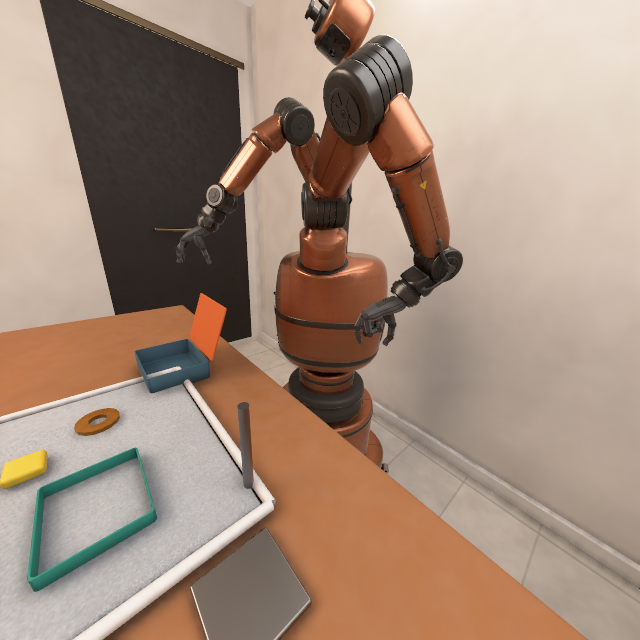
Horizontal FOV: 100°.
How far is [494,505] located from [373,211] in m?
1.550

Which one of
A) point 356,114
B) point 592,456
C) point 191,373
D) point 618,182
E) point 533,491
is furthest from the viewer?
point 533,491

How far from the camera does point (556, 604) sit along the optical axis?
35.02 inches

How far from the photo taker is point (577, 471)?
101.6 centimetres

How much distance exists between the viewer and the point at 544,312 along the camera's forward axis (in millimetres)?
995

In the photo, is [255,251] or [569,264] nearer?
[569,264]

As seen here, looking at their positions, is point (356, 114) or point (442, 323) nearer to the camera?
point (356, 114)

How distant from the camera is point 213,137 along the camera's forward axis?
1974mm

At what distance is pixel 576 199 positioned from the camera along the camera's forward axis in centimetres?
87.5

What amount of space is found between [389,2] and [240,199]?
149.2cm

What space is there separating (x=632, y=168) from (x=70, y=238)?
2.600m

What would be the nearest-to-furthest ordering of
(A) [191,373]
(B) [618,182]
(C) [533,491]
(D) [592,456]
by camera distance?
(A) [191,373] < (B) [618,182] < (D) [592,456] < (C) [533,491]

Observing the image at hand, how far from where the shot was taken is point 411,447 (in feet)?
4.909

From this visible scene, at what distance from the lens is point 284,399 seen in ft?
2.083

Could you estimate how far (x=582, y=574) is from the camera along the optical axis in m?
0.971

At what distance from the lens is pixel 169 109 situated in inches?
69.33

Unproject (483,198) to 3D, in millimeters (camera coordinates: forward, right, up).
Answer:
(1069, 661, 491)

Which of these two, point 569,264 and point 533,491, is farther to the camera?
point 533,491

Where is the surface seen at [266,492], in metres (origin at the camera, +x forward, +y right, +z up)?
(0.398, -0.081, -0.260)

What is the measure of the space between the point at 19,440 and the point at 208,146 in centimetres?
214.1

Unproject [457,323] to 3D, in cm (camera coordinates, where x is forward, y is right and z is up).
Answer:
(124.5, 64.7, -1.6)

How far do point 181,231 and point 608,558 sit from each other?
2.830 meters

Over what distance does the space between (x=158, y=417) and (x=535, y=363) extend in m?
1.290
